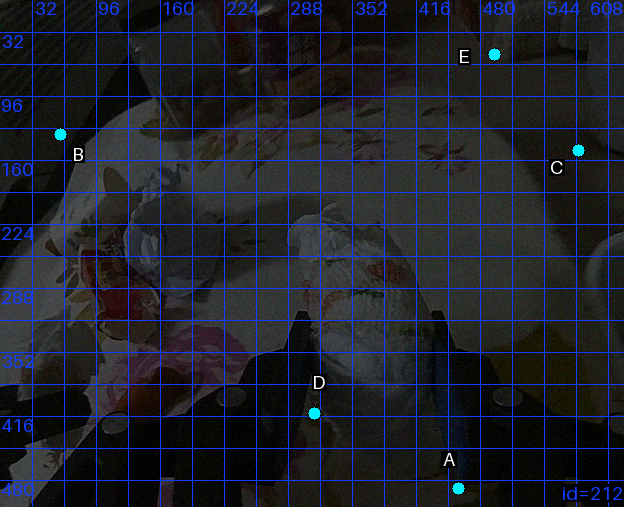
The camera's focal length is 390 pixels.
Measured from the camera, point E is 81.0 centimetres away.
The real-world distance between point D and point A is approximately 9.0 centimetres.
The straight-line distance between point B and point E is 101.8 centimetres.
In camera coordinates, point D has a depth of 21.1 centimetres.
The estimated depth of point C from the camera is 56.8 centimetres.
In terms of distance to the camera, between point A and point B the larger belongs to point B.
